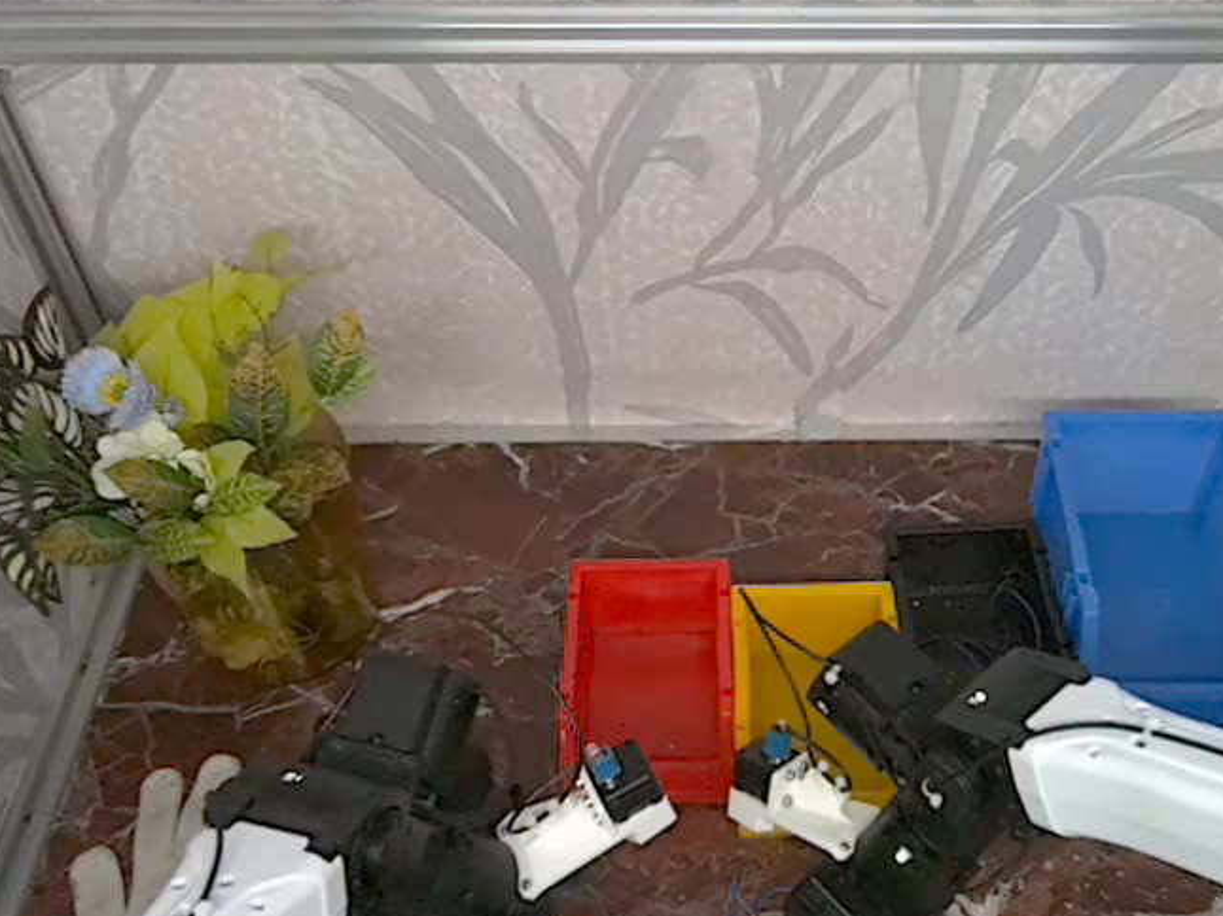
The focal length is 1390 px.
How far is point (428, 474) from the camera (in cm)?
121.4
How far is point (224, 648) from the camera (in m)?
1.055
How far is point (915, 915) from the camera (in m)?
0.784
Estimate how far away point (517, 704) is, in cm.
106.0
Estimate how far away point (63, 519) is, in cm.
89.4
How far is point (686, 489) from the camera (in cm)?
120.5
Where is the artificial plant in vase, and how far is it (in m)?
(186, 436), 0.914 m
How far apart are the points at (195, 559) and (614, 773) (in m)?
0.344
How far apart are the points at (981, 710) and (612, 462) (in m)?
0.613
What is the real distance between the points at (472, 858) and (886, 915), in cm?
23.2
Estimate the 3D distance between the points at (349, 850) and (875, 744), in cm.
28.8
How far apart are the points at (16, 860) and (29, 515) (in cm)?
31.3
